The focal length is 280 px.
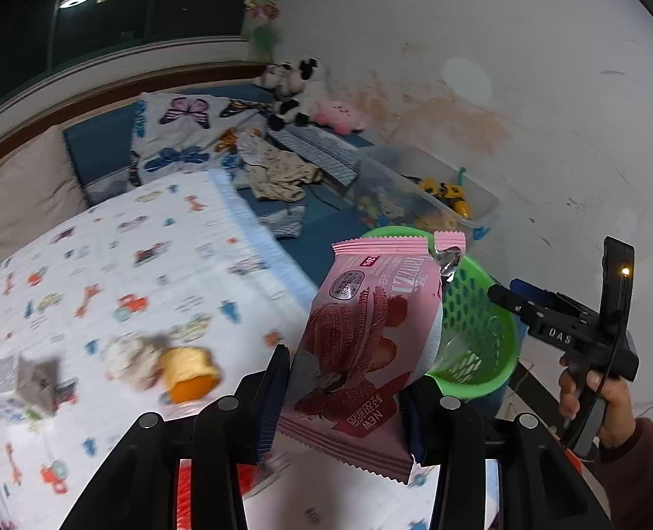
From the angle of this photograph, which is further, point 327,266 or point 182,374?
point 327,266

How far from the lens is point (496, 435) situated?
5.8 cm

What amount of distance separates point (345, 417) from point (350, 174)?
942 millimetres

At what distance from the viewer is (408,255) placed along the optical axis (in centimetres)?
11.2

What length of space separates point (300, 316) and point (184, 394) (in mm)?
143

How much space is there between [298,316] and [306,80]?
1.15 metres

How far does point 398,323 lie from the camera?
0.09 m

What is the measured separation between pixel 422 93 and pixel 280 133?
0.64 m

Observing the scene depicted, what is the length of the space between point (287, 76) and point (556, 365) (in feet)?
5.59

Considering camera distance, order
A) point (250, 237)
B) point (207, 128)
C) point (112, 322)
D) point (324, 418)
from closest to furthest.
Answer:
point (324, 418) < point (112, 322) < point (250, 237) < point (207, 128)

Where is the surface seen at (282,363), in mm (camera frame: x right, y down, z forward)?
(-18, 39, 104)

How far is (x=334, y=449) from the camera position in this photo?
83 mm

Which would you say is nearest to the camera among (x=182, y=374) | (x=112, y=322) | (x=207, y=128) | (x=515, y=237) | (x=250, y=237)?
(x=182, y=374)

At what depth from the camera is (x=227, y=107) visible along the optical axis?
96.8 centimetres

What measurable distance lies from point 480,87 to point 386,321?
0.97m

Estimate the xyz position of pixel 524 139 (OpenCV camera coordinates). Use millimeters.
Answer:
(614, -412, 636)

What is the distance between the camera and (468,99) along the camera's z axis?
71.9 centimetres

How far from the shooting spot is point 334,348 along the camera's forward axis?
103 millimetres

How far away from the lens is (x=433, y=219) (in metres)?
0.72

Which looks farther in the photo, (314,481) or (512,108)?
(512,108)

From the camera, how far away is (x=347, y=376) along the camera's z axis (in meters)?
0.09

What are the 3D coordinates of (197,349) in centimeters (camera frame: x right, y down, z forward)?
(-11.6, 7.4, 21.9)

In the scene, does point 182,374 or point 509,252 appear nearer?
point 182,374
